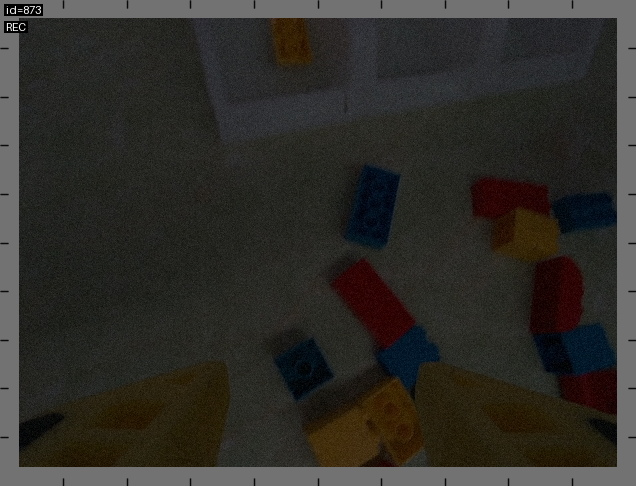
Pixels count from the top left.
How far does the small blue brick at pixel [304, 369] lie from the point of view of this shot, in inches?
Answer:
10.2
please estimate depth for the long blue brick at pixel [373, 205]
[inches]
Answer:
12.0
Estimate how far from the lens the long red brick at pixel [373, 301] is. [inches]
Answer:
10.9
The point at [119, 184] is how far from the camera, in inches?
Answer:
11.6
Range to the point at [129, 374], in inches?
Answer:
10.1
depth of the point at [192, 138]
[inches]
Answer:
12.4
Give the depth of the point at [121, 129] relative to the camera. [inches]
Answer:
12.1
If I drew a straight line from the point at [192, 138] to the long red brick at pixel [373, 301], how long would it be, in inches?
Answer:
8.1
